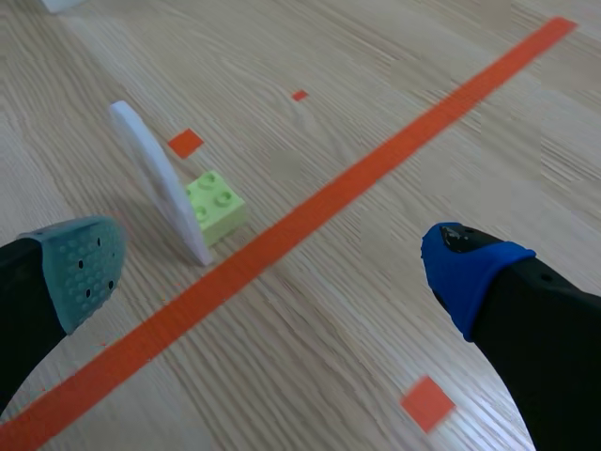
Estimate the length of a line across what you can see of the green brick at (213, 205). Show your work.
Physical size ~ 3.6 cm
Opposite edges: (196, 179), (230, 231)
Size in the image = sqrt((230 - 196)**2 + (231 - 179)**2) = 62 px
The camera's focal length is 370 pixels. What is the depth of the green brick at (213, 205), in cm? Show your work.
Distance = focal length * physical size / size in the image = 370 * 3.6 / 62 = 21.5 cm
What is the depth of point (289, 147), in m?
0.252
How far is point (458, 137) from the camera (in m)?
0.253
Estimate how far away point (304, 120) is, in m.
0.264
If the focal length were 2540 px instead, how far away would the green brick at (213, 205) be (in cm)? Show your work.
Distance = focal length * physical size / size in the image = 2540 * 3.6 / 62 = 147.5 cm
